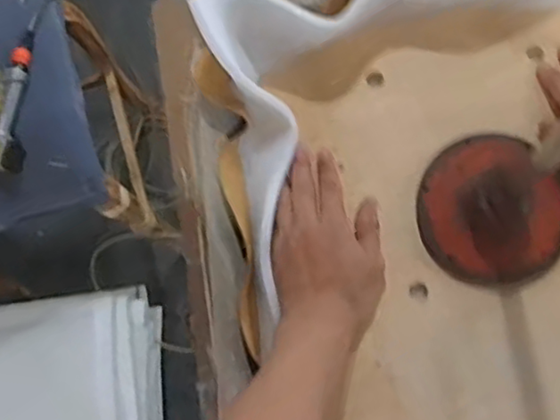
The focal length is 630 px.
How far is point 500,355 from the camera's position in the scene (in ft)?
1.87

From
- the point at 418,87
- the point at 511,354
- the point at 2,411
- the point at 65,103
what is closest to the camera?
the point at 511,354

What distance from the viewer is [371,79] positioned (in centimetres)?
64.0

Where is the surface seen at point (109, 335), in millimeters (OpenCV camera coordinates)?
(-332, 247, 1312)

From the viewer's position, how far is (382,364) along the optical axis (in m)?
0.58

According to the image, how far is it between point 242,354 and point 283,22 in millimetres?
314

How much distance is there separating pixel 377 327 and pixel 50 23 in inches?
33.79

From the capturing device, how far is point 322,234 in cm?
58.4

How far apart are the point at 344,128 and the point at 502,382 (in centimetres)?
28.4

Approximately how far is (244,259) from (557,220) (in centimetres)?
29.6

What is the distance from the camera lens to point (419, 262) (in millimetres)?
595

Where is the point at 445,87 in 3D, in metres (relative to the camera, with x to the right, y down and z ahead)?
(0.173, -0.126, 0.633)

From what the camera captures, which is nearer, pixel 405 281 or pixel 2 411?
pixel 405 281

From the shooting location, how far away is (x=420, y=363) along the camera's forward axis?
57.7 cm

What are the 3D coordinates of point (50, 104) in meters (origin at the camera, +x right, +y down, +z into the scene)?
(-0.385, -0.181, 1.107)

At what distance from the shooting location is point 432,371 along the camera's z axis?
22.63 inches

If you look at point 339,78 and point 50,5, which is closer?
point 339,78

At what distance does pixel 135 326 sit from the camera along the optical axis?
1.36 meters

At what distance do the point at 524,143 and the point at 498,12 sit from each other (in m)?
0.15

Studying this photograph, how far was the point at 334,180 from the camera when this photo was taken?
61.4 cm

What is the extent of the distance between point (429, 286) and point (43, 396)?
944mm

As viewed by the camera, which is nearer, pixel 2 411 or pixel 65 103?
pixel 65 103

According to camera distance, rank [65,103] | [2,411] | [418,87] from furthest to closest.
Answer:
[2,411] > [65,103] > [418,87]
